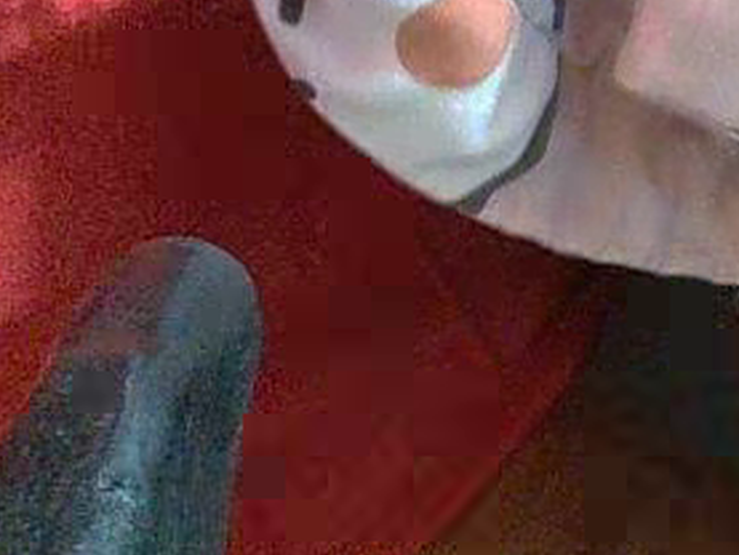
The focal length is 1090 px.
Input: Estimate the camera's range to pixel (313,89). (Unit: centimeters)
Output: The camera is 22.7 cm from pixel (313,89).
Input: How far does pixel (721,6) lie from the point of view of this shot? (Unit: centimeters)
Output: About 21.6 cm from the camera.
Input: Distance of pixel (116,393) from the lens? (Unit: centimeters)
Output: It's roughly 7.2 cm from the lens.
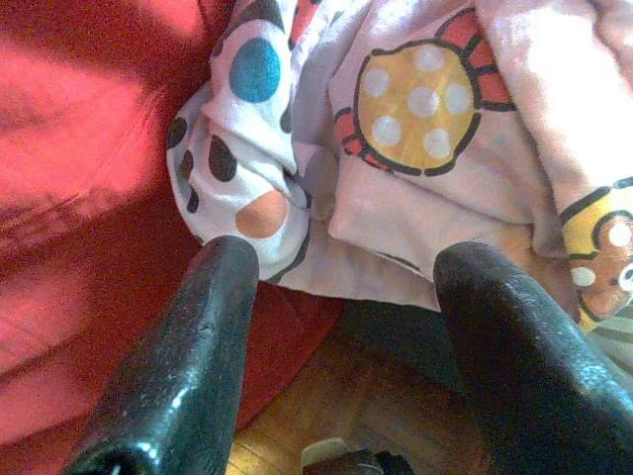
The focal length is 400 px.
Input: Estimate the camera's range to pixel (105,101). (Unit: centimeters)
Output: The camera is 15.7 cm from pixel (105,101).
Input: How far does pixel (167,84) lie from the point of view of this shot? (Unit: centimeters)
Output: About 18.7 cm from the camera.
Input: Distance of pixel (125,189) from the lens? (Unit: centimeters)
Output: It's roughly 18.2 cm from the lens.
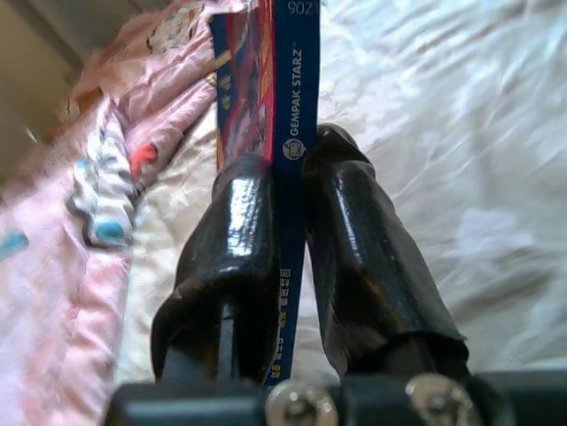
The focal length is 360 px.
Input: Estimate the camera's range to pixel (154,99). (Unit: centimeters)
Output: The camera is 57.2 cm from pixel (154,99).
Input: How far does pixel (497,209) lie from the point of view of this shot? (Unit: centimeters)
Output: About 22.4 cm from the camera.
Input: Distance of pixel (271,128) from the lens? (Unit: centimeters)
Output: It's roughly 7.6 cm from the lens.
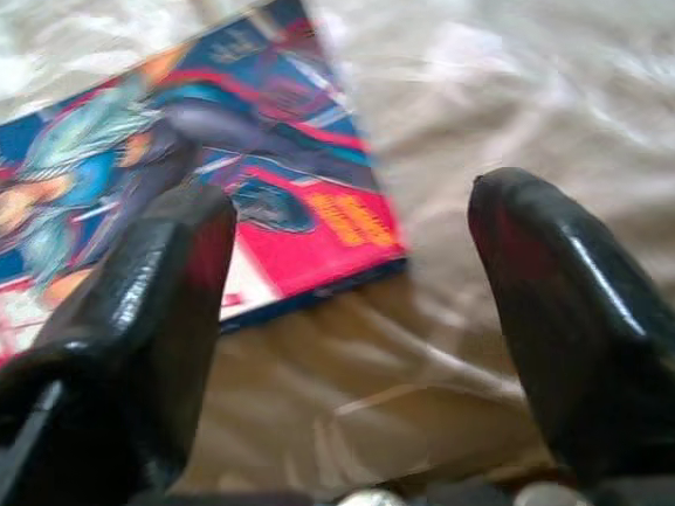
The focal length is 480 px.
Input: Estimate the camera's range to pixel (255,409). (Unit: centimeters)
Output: The camera is 17.8 cm from pixel (255,409).
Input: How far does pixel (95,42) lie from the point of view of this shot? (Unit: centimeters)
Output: About 27.8 cm from the camera.
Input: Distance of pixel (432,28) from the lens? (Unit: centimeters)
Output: It's roughly 22.6 cm from the lens.
